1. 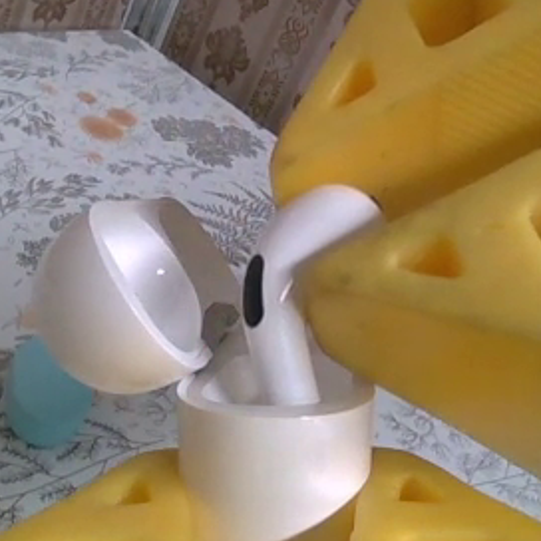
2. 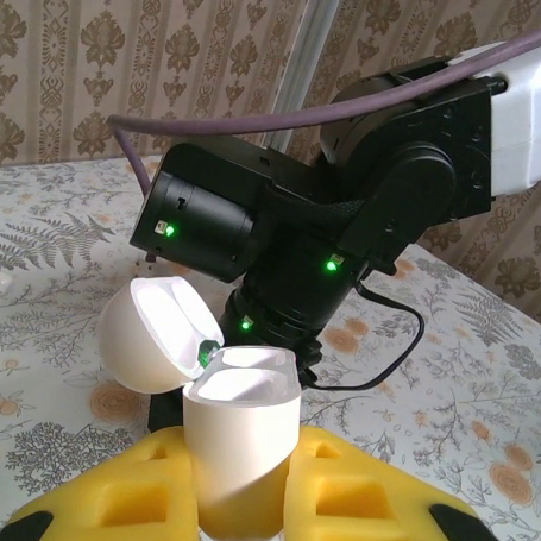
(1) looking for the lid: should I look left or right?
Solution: left
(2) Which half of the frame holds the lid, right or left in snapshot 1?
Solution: left
